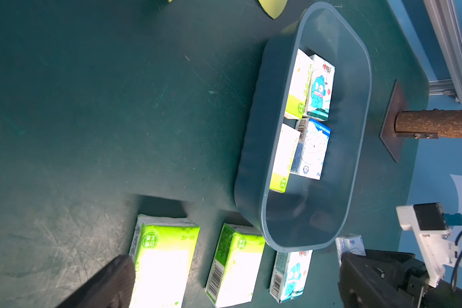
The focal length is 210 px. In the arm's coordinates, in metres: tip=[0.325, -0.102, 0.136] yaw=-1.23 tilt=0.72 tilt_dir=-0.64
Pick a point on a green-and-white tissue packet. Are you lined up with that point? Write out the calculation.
Green-and-white tissue packet: at (232, 262)
Spot straight below the gripper: (160, 184)
Error right in the image ≈ 0.064 m
Error up in the image ≈ -0.085 m
Image right, in the arm's axes = (cos(yaw), sin(yaw)) = (cos(-1.23), sin(-1.23)) = (0.334, -0.942)
Image up, in the arm's axes = (-sin(yaw), cos(yaw)) = (0.942, 0.334)
Move = error right · image right + error up · image up = 0.064 · (0.334, -0.942) + (-0.085) · (0.942, 0.334) = (-0.059, -0.089) m
Goal = tip + move = (0.325, -0.102) + (-0.059, -0.089) = (0.266, -0.191) m
Length of the move = √((-0.059)² + (-0.089)²) = 0.107 m
Lined up (within 0.02 m)? 0.107 ≥ 0.02, so no
